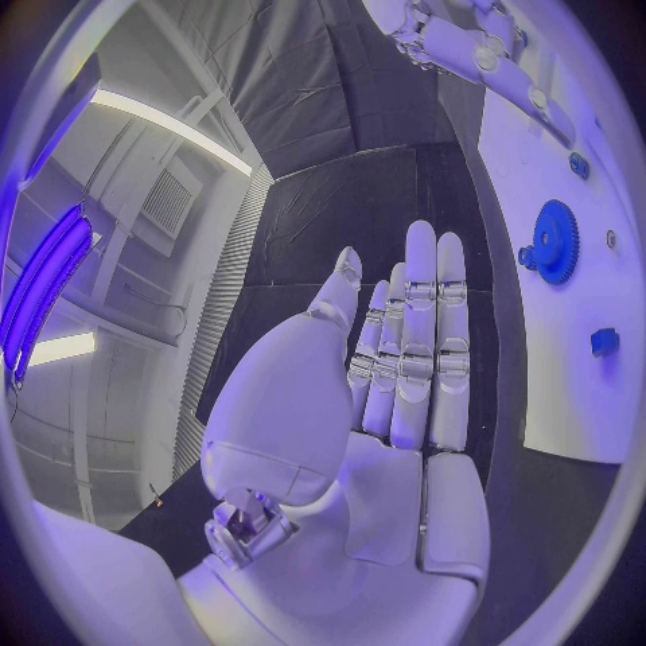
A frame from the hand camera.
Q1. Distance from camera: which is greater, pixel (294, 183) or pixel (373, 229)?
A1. Pixel (294, 183) is more distant.

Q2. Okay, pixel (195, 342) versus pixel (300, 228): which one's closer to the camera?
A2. Pixel (300, 228).

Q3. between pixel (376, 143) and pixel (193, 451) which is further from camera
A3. Pixel (193, 451).

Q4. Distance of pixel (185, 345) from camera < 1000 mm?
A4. nope

